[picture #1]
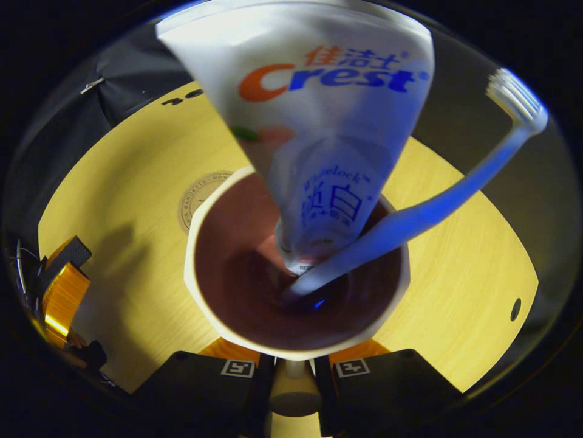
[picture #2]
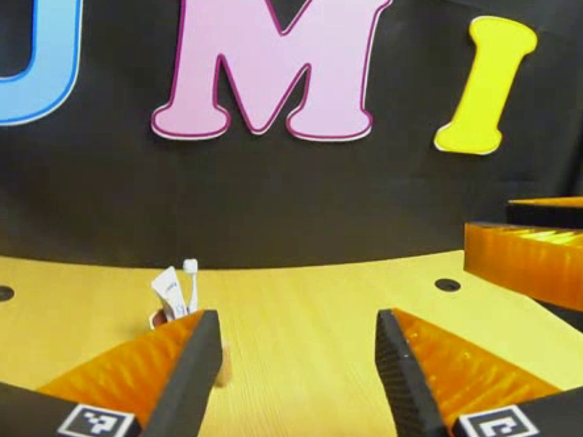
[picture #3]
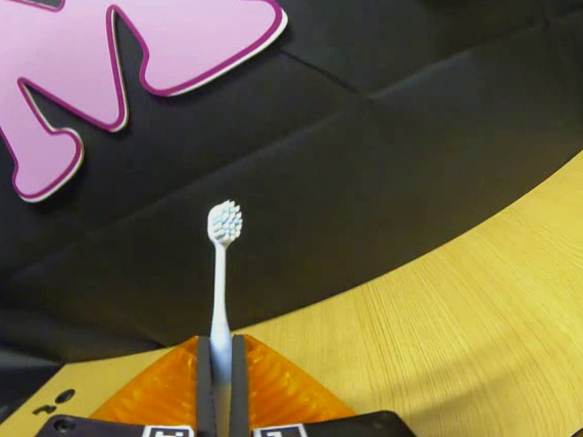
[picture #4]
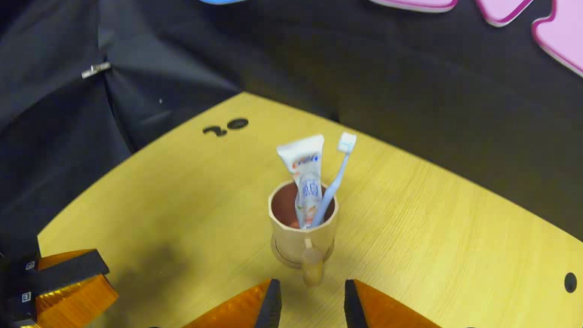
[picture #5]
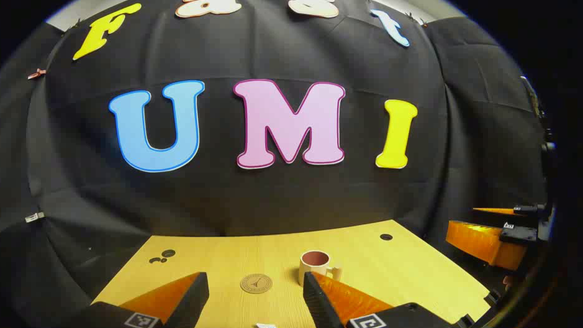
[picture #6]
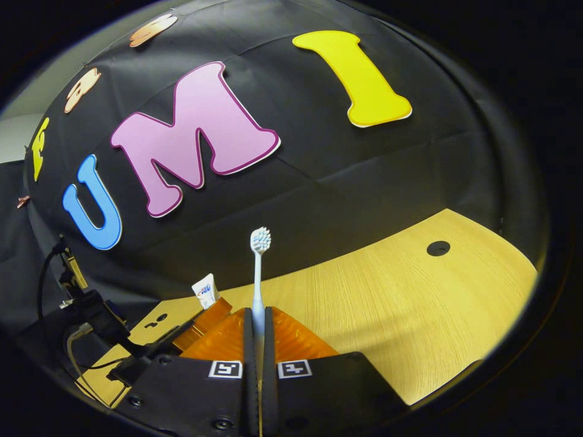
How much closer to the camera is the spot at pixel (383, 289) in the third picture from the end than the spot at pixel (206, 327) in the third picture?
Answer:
176 mm
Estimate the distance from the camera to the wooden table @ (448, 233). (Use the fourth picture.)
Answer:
305 mm
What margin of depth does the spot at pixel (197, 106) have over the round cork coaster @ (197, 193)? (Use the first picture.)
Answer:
89 mm
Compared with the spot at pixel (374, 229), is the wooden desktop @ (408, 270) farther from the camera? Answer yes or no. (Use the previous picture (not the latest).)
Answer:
no
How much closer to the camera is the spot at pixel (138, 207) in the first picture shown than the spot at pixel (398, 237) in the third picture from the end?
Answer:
118 mm
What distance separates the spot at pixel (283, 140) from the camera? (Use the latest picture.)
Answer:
347 mm
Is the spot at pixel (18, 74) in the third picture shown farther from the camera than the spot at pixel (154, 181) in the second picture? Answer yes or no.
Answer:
no
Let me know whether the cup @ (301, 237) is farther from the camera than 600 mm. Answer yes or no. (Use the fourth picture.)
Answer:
no
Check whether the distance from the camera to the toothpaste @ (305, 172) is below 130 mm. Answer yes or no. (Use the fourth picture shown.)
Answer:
no
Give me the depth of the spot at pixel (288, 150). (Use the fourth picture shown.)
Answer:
265 mm
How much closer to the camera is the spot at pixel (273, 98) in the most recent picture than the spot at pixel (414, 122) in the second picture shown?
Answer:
402 mm
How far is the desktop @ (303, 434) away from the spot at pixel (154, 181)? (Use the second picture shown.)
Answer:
484 mm
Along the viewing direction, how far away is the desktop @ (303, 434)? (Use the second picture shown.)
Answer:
460 mm
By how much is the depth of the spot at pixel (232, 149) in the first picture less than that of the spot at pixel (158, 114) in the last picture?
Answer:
77 mm
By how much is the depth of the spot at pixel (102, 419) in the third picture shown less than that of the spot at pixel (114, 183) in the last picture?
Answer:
286 mm
